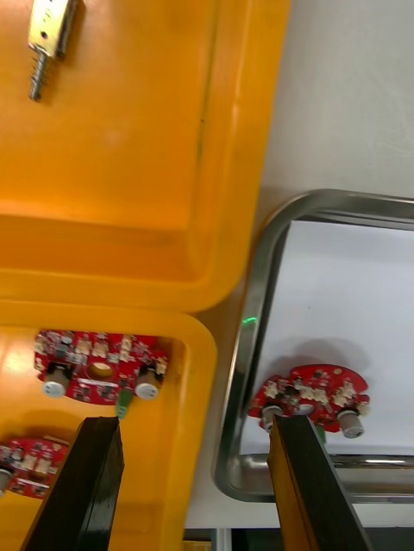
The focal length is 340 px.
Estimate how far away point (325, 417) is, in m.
0.27
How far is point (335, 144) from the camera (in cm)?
20.2
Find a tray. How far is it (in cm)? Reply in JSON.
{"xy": [250, 344], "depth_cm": 22.1}
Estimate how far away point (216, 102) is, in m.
0.17
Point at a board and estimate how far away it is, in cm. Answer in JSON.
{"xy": [310, 396], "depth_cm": 25.5}
